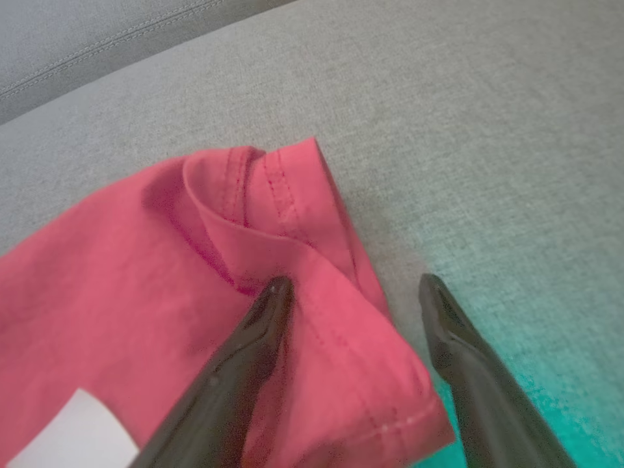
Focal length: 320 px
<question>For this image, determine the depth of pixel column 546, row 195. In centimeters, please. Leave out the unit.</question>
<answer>10.1</answer>
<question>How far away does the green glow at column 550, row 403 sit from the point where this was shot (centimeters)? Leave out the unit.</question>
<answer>7.3</answer>
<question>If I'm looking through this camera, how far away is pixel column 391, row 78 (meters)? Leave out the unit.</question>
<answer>0.152</answer>
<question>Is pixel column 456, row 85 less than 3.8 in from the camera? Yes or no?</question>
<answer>No</answer>
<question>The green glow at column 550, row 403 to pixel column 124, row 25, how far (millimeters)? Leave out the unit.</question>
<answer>486</answer>
